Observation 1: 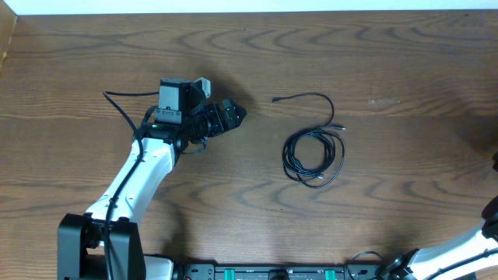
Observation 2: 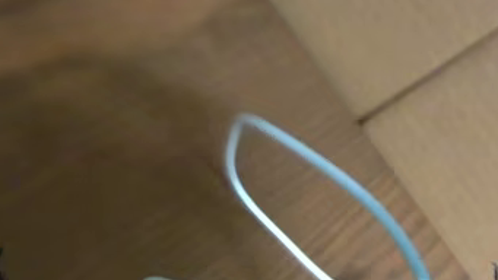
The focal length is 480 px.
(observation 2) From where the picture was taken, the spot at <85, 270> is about 15.5 cm away.
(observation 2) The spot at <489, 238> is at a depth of 22.8 cm.
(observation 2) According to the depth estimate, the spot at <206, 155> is 20.0 cm from the camera.
